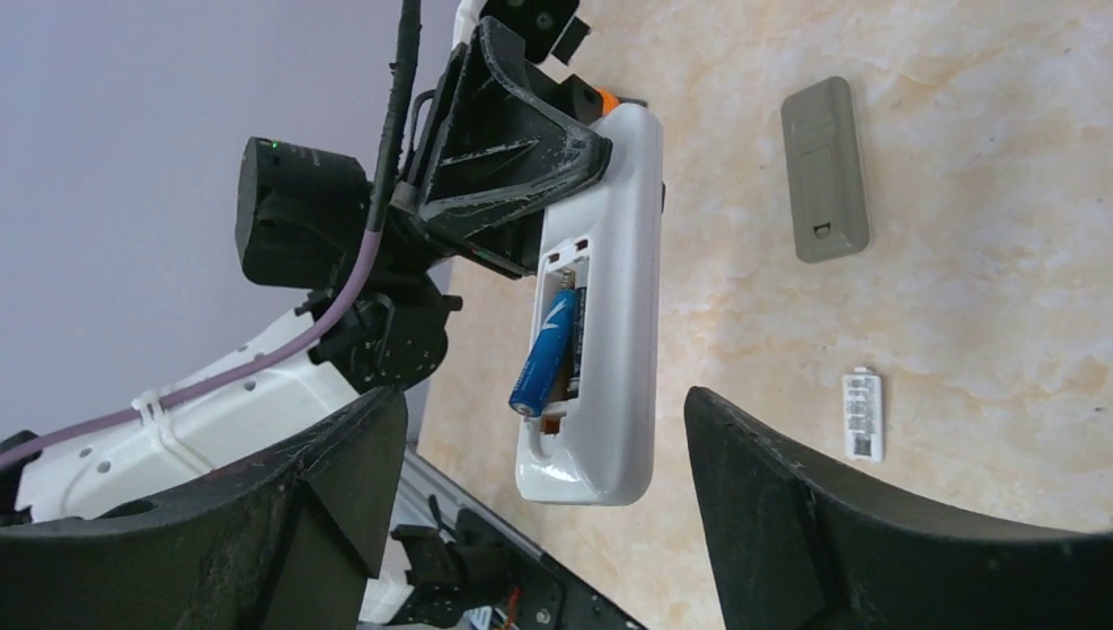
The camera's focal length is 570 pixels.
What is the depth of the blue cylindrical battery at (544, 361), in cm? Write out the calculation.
Real size ≈ 4.2 cm
Edges: (521, 414), (575, 291)
Size in pixels = √((575 − 521)² + (414 − 291)²) = 134 px
Depth = focal length × real size / size in pixels = 570 × 4.2 / 134 = 17.9 cm
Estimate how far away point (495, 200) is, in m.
0.200
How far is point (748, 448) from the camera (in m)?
0.101
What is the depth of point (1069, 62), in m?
0.319
